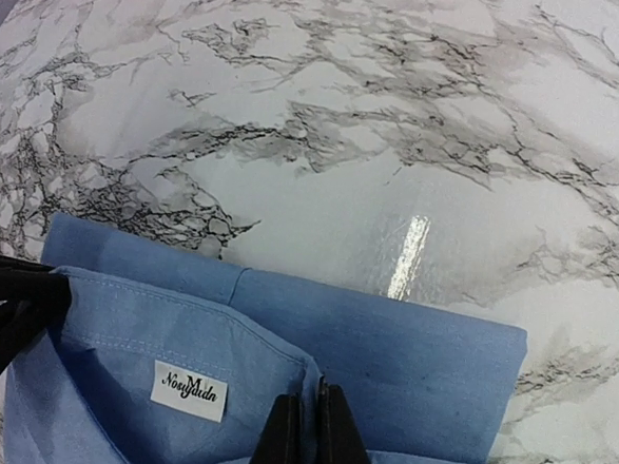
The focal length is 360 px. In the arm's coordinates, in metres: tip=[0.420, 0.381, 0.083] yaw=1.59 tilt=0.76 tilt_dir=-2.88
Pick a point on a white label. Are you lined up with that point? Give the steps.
White label: pixel (189, 391)
Spot straight below the gripper: (328, 377)
Gap right in the image ≈ -0.050 m
Gap up in the image ≈ -0.003 m
Image right, in the arm's axes = (cos(yaw), sin(yaw)) = (cos(1.59), sin(1.59)) = (-0.019, 1.000)
Image up, in the arm's axes = (-sin(yaw), cos(yaw)) = (-1.000, -0.019)
Move = gap right × image right + gap up × image up = -0.050 × (-0.019, 1.000) + (-0.003) × (-1.000, -0.019) = (0.004, -0.050) m
New position = tip + move = (0.420, 0.381) + (0.004, -0.050) = (0.424, 0.331) m
Length of the move = √(0.004² + (-0.050)²) = 0.050 m
Lined up (within 0.02 m)? 0.050 ≥ 0.02, so no
